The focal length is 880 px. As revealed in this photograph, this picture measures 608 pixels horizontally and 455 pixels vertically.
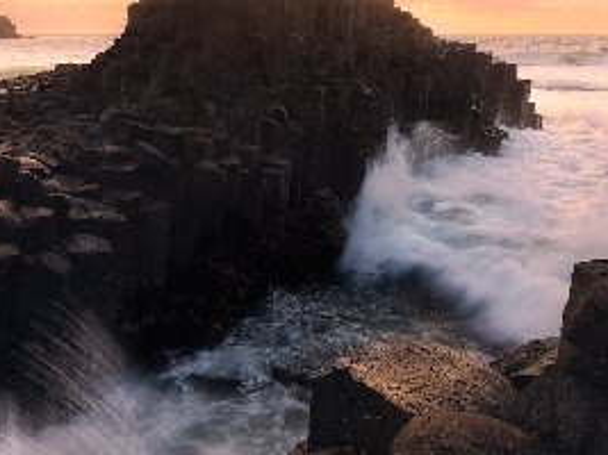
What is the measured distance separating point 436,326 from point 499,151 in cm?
1109

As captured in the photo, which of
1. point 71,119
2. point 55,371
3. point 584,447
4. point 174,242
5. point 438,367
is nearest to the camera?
point 584,447

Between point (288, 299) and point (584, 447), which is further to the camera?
point (288, 299)

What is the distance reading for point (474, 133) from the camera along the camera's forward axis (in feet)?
60.5

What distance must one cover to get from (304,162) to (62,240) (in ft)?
16.0

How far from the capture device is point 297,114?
39.4 ft

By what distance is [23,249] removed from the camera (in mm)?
6865

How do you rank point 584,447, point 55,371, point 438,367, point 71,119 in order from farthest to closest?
point 71,119 → point 55,371 → point 438,367 → point 584,447

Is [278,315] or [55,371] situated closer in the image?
[55,371]

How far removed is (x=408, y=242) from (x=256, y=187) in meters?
2.42

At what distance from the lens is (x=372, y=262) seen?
10.9 metres

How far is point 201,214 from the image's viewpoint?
8.95 meters

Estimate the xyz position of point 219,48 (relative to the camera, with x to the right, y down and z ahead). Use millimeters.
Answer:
(-1210, -2556, 12499)

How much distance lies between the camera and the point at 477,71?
19.7m

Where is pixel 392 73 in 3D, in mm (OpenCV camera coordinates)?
(1520, -2657, 15335)

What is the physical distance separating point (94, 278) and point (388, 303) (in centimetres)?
352

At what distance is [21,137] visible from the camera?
10033mm

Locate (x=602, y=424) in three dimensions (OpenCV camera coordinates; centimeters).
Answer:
(140, 93, 426)

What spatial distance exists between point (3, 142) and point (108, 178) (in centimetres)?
219

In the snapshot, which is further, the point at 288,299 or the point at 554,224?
the point at 554,224

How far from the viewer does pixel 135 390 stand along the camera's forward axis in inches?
283

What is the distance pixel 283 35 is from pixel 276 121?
8.53 ft

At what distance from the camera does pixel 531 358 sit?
5.88 m
